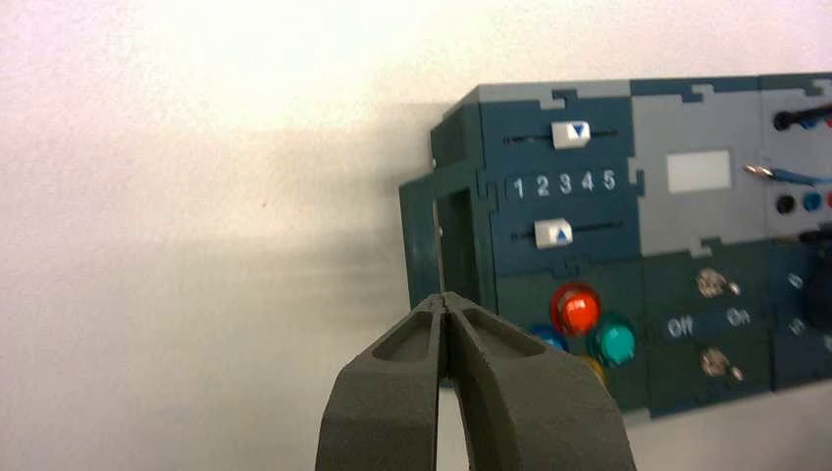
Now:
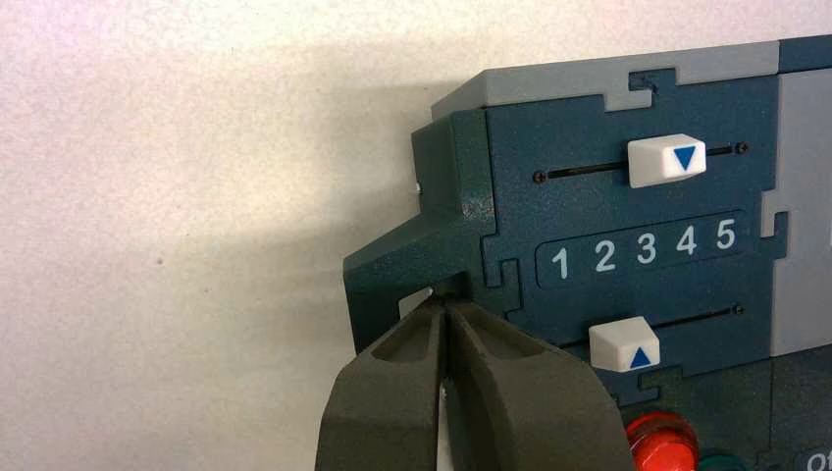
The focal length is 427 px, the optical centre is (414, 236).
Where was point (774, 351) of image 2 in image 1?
[642, 252]
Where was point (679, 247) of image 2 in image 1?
[583, 184]
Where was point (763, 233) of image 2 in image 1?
[630, 181]
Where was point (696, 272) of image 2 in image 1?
[594, 200]
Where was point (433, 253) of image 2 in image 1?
[450, 177]
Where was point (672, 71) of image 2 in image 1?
[574, 91]
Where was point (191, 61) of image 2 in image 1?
[296, 81]
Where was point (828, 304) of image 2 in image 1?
[671, 226]
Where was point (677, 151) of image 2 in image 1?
[574, 126]
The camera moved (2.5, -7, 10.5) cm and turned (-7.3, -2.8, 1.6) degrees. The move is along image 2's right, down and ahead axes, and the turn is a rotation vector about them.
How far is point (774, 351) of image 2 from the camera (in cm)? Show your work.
In image 1: (642, 252)
Lens distortion: small
Without the rotation = (642, 252) rotated by (7.3, 2.8, -1.6) degrees = (670, 190)
Parallax in y = 190 - 351 = -161 px
Pixels from centre = 190 - 236 = -46 px
Depth = (focal length * move down - pixels from centre * move ahead) / parallax = (427 * (-7) - (-46) * 10.5) / (-161) = (-2989 - (-483)) / (-161) = -2506 / (-161) = 15.6 cm
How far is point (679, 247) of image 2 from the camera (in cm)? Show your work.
In image 1: (583, 184)
Lens distortion: small
Without the rotation = (583, 184) rotated by (7.3, 2.8, -1.6) degrees = (610, 121)
Parallax in y = 121 - 247 = -126 px
Pixels from centre = 121 - 236 = -115 px
Depth = (focal length * move down - pixels from centre * move ahead) / parallax = (427 * (-7) - (-115) * 10.5) / (-126) = (-2989 - (-1207.5)) / (-126) = -1781.5 / (-126) = 14.1 cm
